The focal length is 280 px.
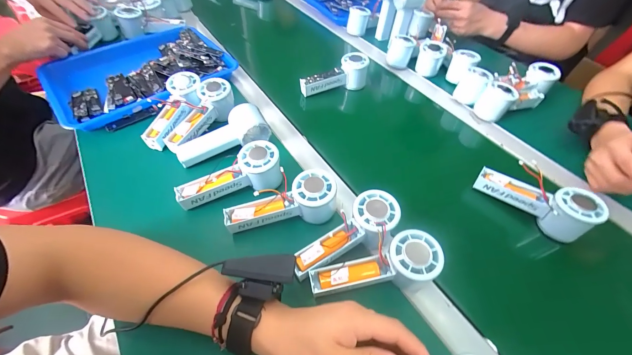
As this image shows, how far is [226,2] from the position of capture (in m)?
1.04

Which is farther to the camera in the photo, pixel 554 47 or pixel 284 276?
pixel 554 47

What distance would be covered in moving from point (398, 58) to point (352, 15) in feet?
0.61

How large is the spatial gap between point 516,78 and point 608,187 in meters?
0.29

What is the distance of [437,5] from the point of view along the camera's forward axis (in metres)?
0.79

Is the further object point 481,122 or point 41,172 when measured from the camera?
point 41,172

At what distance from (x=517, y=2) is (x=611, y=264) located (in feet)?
2.90

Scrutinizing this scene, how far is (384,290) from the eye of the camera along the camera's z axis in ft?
1.09

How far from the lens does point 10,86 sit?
27.83 inches

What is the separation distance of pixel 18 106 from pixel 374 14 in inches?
38.02

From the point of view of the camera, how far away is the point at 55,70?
1.813 feet

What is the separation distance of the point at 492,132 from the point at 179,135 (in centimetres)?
58.4

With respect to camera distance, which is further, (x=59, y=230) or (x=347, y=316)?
(x=59, y=230)

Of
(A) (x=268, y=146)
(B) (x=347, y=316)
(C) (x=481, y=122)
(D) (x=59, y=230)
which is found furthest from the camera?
(C) (x=481, y=122)

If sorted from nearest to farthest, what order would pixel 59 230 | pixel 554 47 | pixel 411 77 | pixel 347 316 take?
pixel 347 316 < pixel 59 230 < pixel 411 77 < pixel 554 47

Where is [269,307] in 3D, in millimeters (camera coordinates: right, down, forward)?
(-45, 127, 270)

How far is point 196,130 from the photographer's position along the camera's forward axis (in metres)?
0.47

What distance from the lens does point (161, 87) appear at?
0.55 meters

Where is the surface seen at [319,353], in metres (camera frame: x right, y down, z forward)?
(0.003, 0.145, 0.228)

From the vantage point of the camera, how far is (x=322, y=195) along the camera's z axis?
0.35 meters

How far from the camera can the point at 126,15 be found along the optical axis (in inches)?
26.09

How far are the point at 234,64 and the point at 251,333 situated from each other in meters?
0.52

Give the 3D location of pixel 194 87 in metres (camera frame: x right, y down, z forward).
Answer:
(-0.214, -0.159, 0.487)
